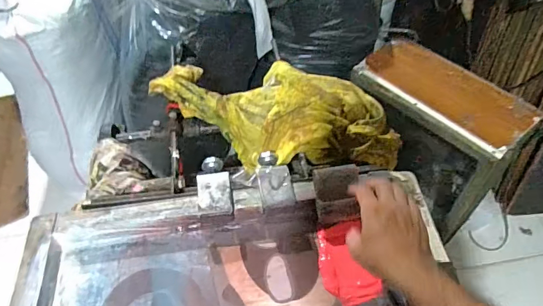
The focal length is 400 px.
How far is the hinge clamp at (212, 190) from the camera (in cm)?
65.5
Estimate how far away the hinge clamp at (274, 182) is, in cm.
67.3
